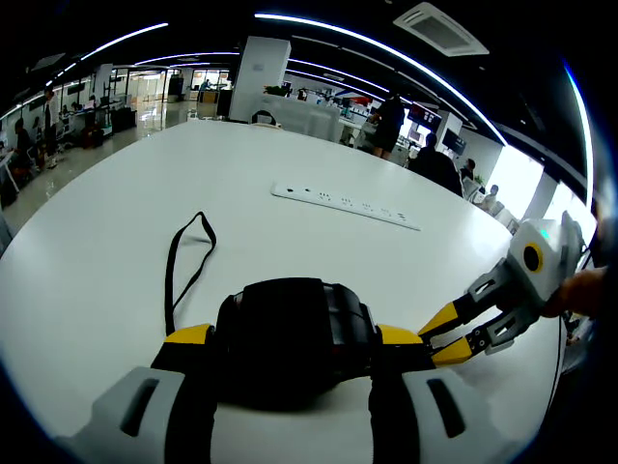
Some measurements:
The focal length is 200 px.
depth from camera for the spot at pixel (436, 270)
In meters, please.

0.268m.

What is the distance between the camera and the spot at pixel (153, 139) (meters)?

0.422m.

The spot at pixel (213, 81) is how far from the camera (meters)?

4.039m.

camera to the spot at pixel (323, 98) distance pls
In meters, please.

4.711m.

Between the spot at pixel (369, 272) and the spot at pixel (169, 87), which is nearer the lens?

The spot at pixel (369, 272).

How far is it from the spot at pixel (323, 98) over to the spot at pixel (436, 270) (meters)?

5.891m.

